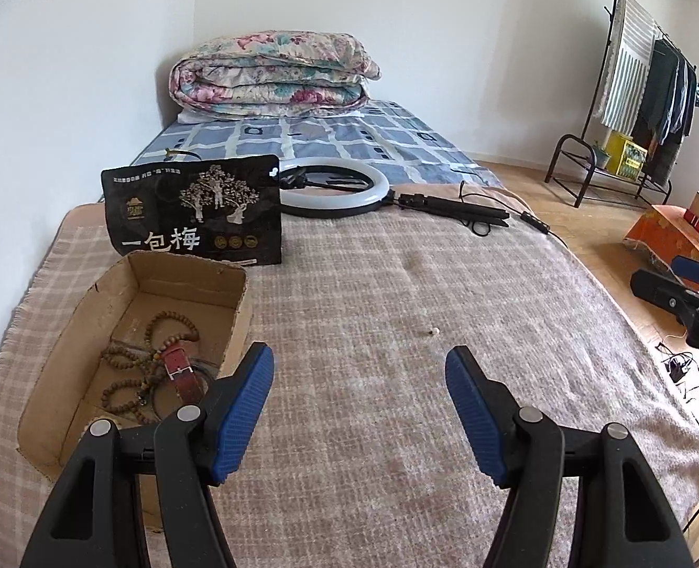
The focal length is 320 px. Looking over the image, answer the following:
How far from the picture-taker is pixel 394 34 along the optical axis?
49.32 inches

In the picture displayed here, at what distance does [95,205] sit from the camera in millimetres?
461

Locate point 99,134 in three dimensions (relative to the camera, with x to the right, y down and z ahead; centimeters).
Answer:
(-58.5, -33.4, 51.9)

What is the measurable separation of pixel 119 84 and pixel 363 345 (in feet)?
2.843

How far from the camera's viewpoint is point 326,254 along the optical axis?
17.56 inches

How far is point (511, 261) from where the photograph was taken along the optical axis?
1.584ft

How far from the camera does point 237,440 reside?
7.9cm

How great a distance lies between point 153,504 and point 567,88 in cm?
259.1

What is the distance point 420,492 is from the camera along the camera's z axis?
0.226 m

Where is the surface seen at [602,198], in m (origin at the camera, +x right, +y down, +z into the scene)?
(1.835, -0.593, 1.747)

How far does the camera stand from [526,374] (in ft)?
1.052

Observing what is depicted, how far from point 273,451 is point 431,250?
0.360m

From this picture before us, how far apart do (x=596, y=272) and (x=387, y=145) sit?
1.022 meters

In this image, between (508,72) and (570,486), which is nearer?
(570,486)

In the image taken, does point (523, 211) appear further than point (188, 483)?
Yes

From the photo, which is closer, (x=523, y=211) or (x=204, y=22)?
(x=523, y=211)

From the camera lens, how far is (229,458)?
71 mm

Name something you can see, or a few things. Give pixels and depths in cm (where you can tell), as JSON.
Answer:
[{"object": "red-strapped watch", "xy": [182, 369], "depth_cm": 22.8}, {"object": "shallow cardboard box", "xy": [68, 356]}, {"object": "black snack pouch", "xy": [196, 214], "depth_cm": 35.8}]
